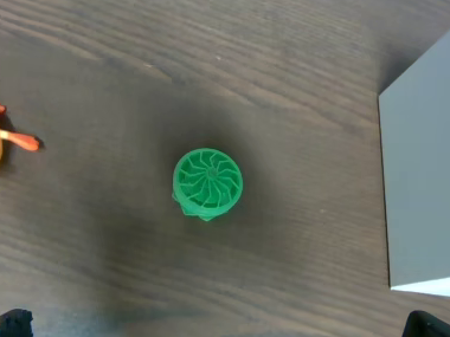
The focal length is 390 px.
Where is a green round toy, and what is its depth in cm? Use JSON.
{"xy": [207, 183], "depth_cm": 27.9}
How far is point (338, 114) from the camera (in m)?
0.357
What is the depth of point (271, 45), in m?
0.367
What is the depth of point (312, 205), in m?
0.322
